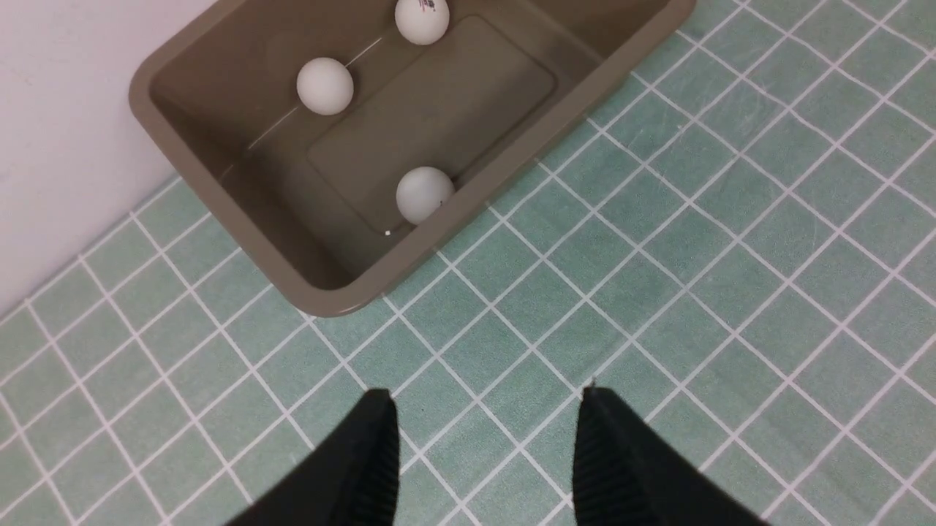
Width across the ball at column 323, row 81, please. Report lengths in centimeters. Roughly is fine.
about 4 cm
